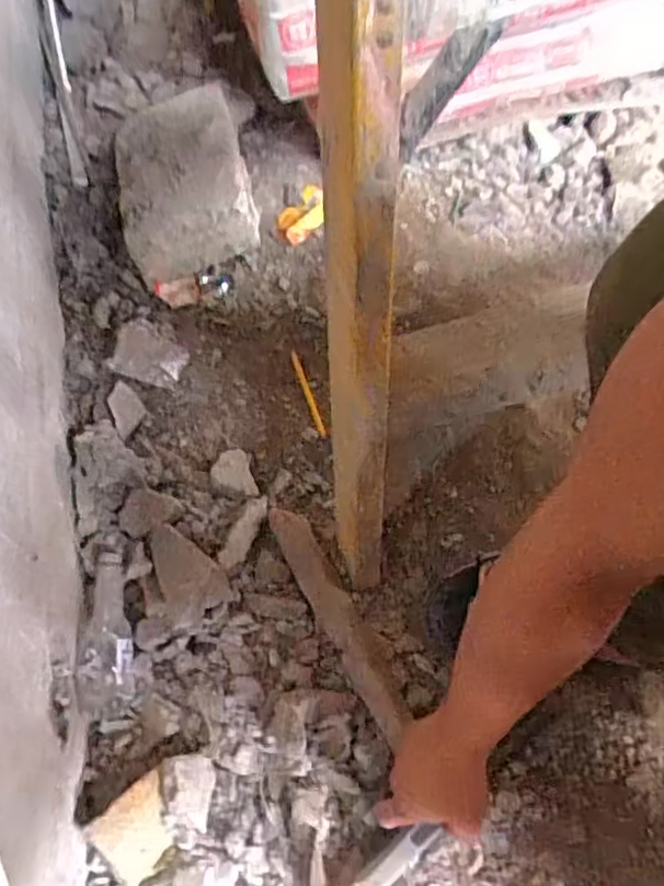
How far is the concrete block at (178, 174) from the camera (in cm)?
105.3
